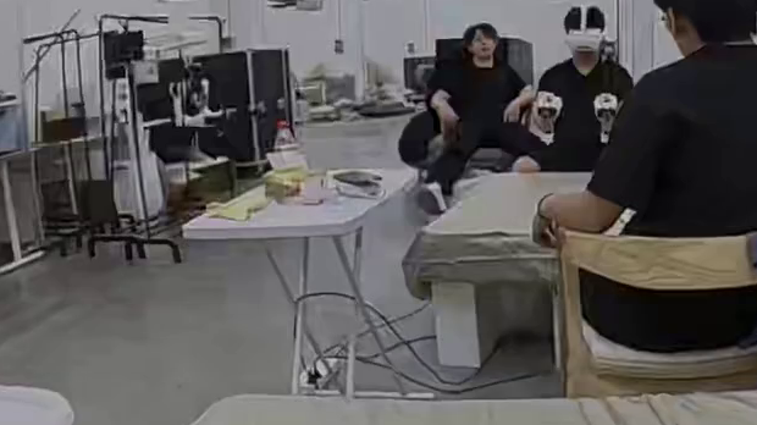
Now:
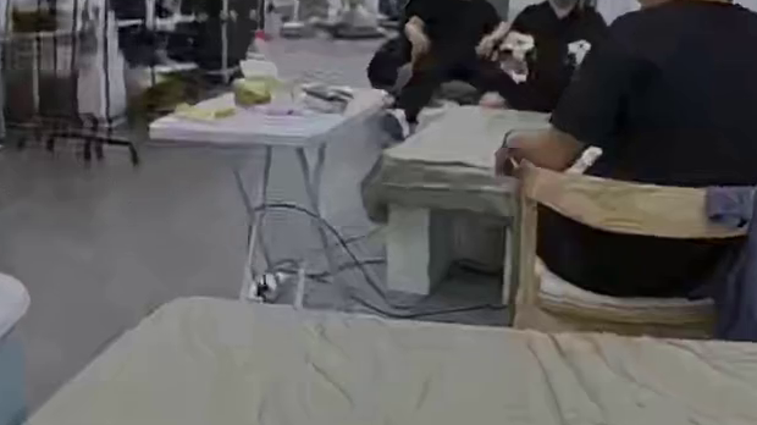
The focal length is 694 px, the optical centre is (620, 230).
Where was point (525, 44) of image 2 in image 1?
[553, 103]
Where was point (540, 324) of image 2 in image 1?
[593, 390]
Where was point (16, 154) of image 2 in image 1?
[59, 260]
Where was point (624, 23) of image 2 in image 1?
[651, 80]
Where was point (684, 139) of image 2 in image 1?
[721, 188]
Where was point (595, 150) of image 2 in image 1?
[631, 210]
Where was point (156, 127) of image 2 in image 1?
[190, 228]
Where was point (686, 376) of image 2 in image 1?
out of view
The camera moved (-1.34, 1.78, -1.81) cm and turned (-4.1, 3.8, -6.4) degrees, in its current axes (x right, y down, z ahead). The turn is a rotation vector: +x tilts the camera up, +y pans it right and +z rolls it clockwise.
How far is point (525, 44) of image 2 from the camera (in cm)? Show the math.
Same point in image 1: (553, 103)
Lens distortion: small
Without the rotation = (553, 103) rotated by (4.1, -3.8, 6.4) degrees = (523, 40)
Shift in y = 40 − 44 = -4 px, too small to triangulate
Estimated depth ≈ 324.1 cm
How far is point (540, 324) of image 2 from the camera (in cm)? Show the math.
Same point in image 1: (593, 390)
Lens distortion: small
Without the rotation = (593, 390) rotated by (4.1, -3.8, 6.4) degrees = (533, 333)
Shift in y = 333 − 324 = 9 px, too small to triangulate
Estimated depth ≈ 142.9 cm
